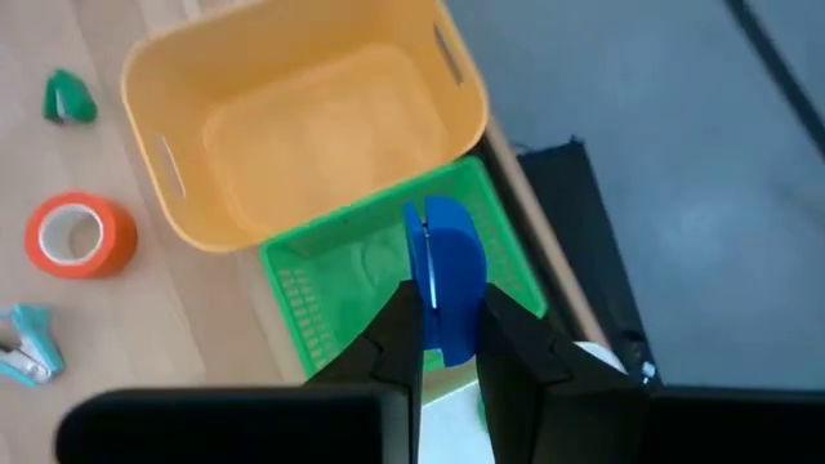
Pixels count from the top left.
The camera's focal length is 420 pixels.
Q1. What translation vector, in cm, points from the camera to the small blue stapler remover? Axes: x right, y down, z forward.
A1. 0.8, 1.0, 9.2

